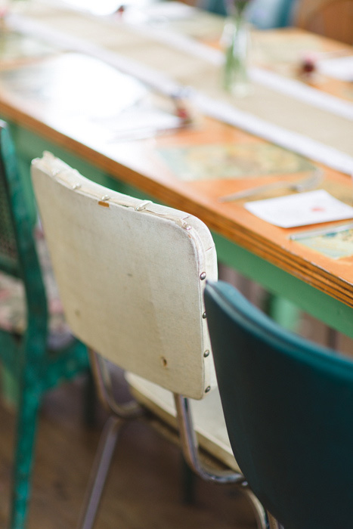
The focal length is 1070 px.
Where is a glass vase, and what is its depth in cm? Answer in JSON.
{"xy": [236, 56], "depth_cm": 235.8}
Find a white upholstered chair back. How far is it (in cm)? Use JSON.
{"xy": [129, 277], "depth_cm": 150.8}
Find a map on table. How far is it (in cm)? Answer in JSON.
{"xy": [232, 161], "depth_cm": 194.4}
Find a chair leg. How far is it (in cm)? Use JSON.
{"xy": [100, 471], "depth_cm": 182.0}
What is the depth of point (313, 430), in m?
1.25
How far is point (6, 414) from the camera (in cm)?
243.6
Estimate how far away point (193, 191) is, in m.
1.80
